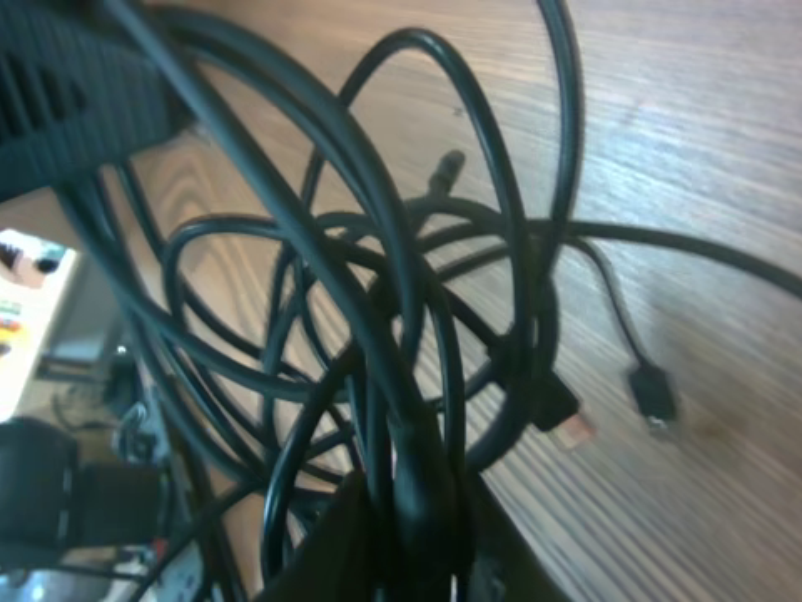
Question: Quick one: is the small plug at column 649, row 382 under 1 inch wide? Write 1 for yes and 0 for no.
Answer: 1

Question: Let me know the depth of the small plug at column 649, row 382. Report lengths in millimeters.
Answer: 198 millimeters

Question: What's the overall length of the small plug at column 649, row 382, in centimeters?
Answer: 2.8 centimeters

